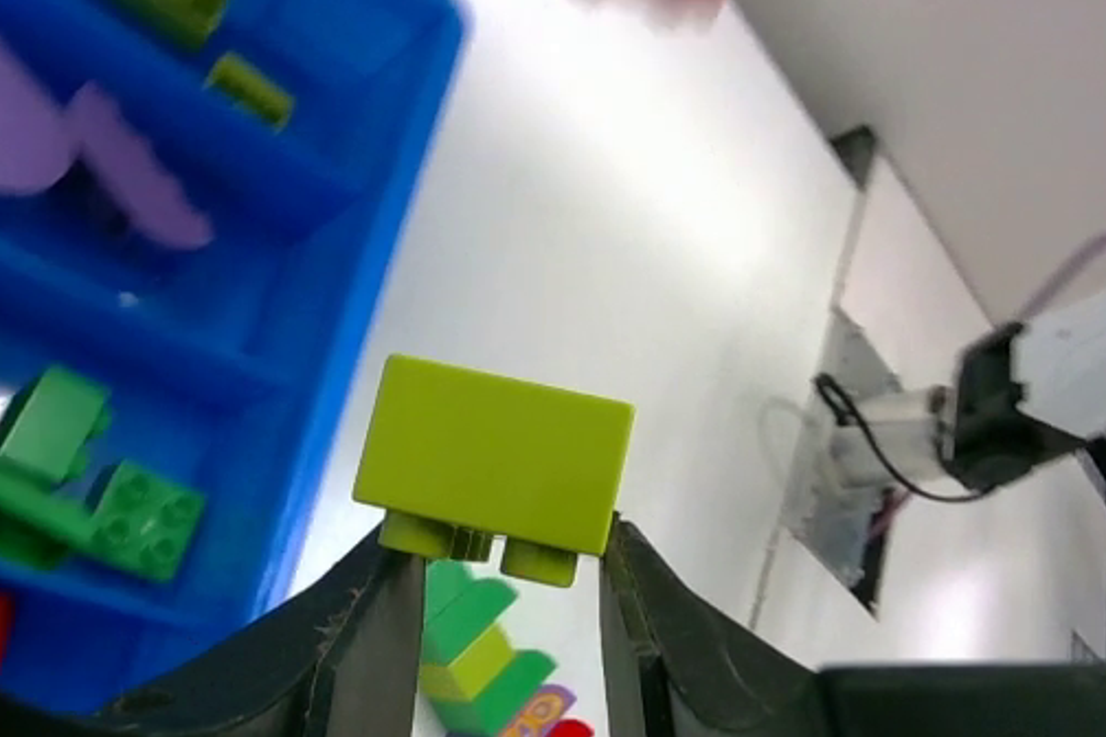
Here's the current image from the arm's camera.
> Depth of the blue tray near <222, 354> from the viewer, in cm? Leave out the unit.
27.6
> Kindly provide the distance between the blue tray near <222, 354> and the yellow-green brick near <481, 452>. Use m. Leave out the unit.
0.198
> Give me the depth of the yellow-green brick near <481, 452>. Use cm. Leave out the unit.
10.5
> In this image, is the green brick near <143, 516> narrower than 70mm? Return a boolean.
True
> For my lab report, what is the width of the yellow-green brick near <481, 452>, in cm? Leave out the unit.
3.1
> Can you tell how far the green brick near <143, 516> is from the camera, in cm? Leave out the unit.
28.5
